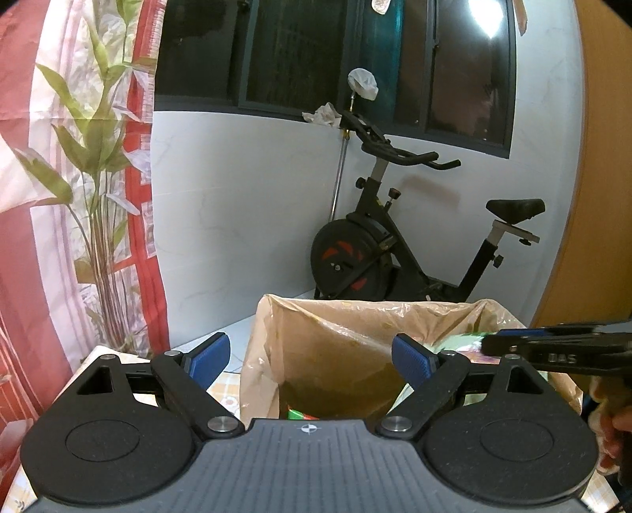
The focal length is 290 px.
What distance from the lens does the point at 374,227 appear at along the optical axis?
49.83 inches

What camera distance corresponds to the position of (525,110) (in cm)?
89.2

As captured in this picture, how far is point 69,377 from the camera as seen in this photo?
392mm

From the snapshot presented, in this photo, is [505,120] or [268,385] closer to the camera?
[268,385]

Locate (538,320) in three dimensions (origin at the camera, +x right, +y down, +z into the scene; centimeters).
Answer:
(64.5, 14.8, 63.6)

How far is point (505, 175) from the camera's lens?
1043 millimetres

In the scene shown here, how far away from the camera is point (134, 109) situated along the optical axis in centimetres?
49.9

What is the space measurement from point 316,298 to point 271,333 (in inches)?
55.34

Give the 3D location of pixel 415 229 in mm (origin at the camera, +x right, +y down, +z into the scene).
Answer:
(535, -193, 1411)

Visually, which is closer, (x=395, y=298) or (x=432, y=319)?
(x=432, y=319)

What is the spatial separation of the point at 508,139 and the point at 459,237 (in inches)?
21.11

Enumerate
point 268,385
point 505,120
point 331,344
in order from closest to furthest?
1. point 268,385
2. point 331,344
3. point 505,120

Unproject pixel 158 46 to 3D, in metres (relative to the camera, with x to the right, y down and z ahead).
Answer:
(-0.363, -0.537, 0.496)

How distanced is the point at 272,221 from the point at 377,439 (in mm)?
1362

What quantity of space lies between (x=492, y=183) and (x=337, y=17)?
4.445 feet

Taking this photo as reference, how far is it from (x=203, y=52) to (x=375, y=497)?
1405 millimetres

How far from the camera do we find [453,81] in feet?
3.826

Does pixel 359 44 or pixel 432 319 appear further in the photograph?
pixel 359 44

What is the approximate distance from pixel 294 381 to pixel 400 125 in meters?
1.544

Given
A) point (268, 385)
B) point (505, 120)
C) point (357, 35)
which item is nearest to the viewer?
point (268, 385)

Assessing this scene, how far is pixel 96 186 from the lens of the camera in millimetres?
445

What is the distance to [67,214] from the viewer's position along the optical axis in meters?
0.378

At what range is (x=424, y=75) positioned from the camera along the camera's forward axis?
4.154 feet
